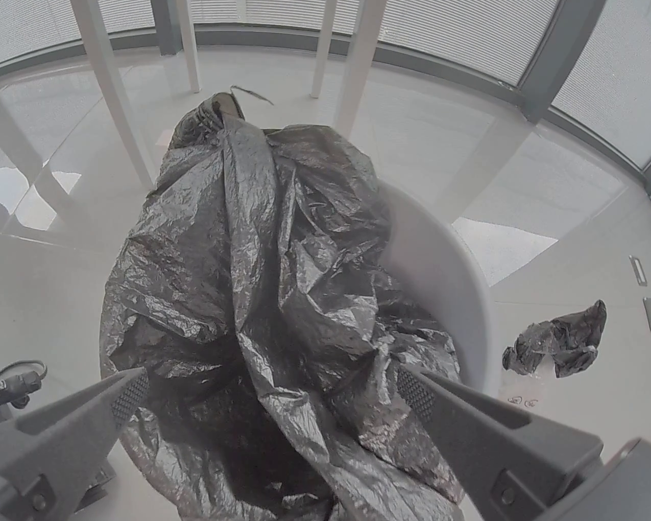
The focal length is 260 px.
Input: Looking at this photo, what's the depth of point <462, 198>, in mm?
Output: 574 millimetres
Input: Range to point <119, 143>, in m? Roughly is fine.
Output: 0.45 metres
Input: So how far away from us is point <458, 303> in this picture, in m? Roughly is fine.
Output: 0.18 metres
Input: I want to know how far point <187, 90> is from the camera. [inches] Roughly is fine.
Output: 23 inches
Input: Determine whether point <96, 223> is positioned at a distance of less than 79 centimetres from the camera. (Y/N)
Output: Y
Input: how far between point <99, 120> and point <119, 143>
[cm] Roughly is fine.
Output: 16 centimetres
